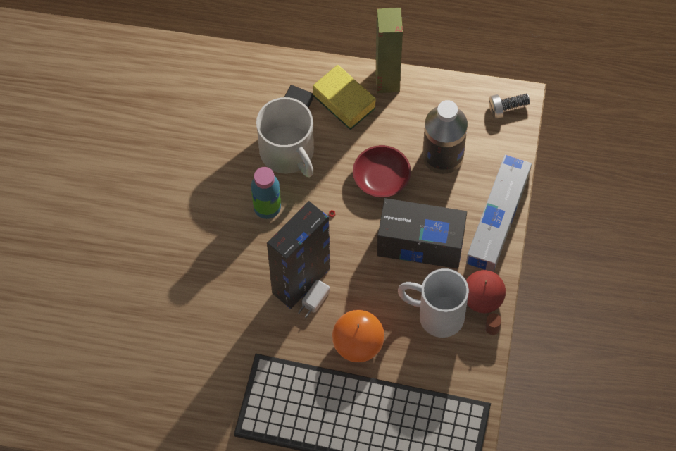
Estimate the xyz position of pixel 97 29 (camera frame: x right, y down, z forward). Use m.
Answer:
(-0.394, -0.320, 2.919)

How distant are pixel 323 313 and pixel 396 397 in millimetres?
178

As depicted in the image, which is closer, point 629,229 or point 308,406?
point 308,406

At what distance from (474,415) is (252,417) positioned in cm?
32.5

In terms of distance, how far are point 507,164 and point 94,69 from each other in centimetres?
68.6

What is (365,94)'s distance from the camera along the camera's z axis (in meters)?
2.824

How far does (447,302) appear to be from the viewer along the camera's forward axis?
8.869 feet

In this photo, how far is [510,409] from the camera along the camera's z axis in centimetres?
358.4

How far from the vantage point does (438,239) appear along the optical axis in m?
2.669

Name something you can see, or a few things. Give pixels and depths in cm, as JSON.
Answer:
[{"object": "bowl", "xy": [382, 171], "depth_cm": 279.9}, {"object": "sponge", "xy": [343, 96], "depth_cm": 282.3}]

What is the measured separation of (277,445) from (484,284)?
0.388 m

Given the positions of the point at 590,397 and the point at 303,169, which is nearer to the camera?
the point at 303,169

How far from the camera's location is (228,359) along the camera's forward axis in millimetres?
2672

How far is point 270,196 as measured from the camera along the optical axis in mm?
2703

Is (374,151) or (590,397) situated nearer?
(374,151)

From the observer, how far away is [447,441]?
2596 mm

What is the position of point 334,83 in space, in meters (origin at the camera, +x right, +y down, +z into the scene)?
(-0.005, -0.225, 2.834)

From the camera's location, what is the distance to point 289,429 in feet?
8.549
